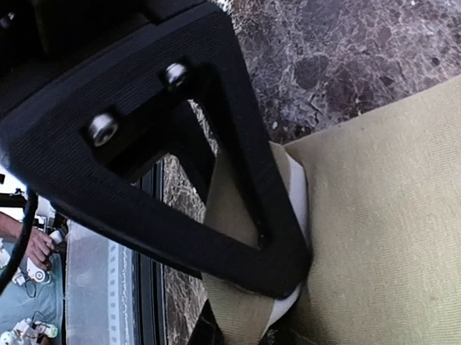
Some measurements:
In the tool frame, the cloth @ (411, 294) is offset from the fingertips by 0.043 meters to the right, 0.035 meters up and 0.020 meters back.
